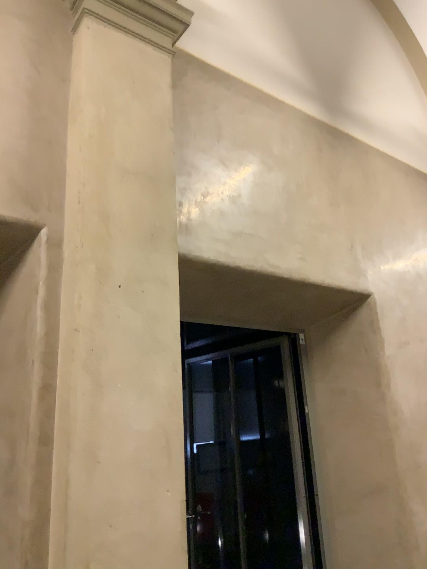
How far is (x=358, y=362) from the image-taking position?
12.1ft

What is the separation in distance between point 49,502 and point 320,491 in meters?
2.41

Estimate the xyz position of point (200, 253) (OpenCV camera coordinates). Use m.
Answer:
(-0.07, -0.15, 2.80)

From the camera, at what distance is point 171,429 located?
2.09 m

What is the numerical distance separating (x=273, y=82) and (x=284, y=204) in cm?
108

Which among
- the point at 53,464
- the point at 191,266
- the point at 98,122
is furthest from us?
the point at 191,266

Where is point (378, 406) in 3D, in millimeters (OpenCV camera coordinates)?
(1231, 955, 3506)

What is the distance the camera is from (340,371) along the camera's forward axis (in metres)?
3.74

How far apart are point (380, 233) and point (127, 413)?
114 inches

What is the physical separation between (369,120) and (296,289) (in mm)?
2205

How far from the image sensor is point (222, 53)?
11.3ft

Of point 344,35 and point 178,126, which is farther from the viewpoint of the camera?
point 344,35

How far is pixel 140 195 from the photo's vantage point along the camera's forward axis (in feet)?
7.86

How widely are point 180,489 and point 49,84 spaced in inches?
83.0

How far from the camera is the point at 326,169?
387 cm

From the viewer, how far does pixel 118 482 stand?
1914mm

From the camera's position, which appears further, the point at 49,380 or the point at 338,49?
the point at 338,49

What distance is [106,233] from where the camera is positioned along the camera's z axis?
2.23 m

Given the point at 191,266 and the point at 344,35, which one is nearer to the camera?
the point at 191,266

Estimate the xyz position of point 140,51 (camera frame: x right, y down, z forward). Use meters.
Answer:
(-0.41, -1.29, 2.68)

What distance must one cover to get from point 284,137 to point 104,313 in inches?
87.5

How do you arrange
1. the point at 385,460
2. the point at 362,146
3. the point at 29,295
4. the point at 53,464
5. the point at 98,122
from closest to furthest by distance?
the point at 53,464 → the point at 29,295 → the point at 98,122 → the point at 385,460 → the point at 362,146

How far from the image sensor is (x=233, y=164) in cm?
320
